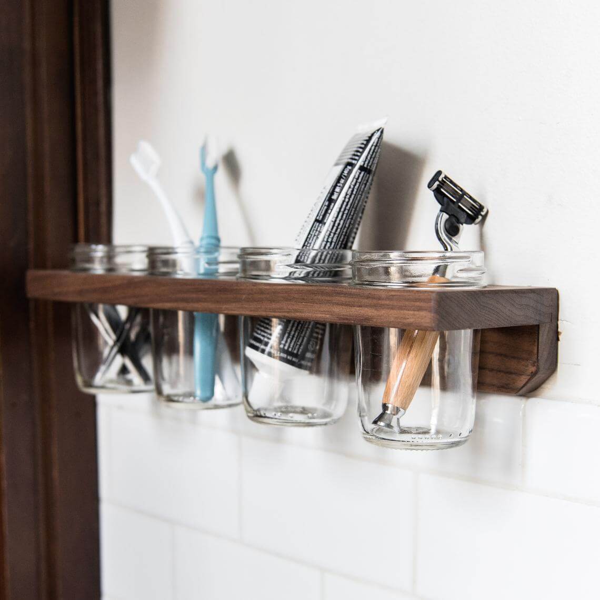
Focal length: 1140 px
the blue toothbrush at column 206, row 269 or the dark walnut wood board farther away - the blue toothbrush
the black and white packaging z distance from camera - 73.7 cm
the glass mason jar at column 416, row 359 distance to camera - 67.4 cm
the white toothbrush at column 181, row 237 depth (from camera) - 87.3 cm
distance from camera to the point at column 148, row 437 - 99.5 cm
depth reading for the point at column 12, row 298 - 95.5 cm
